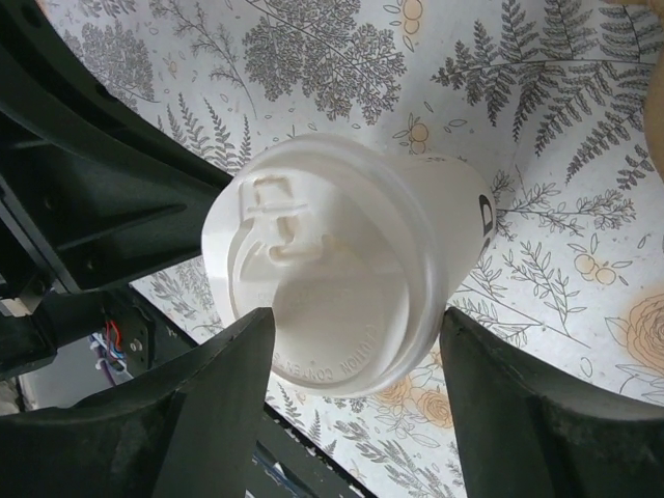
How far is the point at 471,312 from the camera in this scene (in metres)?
0.249

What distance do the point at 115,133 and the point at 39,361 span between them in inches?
15.01

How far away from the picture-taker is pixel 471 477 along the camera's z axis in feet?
0.347

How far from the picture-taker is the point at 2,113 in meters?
0.151

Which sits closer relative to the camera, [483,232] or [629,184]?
[629,184]

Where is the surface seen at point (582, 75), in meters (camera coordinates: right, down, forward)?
(0.107, -0.074, 0.184)

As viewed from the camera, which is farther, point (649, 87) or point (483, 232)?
point (483, 232)

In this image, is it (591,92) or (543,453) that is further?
(591,92)

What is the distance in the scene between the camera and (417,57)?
0.227 m

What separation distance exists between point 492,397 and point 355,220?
0.203ft

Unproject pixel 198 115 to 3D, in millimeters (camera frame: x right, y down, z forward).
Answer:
(-100, -100, 345)

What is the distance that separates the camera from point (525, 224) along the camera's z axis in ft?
0.711

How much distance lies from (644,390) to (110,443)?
0.769 feet

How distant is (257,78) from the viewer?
0.297 meters

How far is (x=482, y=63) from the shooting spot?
208 mm

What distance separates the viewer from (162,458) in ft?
0.222

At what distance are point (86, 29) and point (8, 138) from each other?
1.045ft
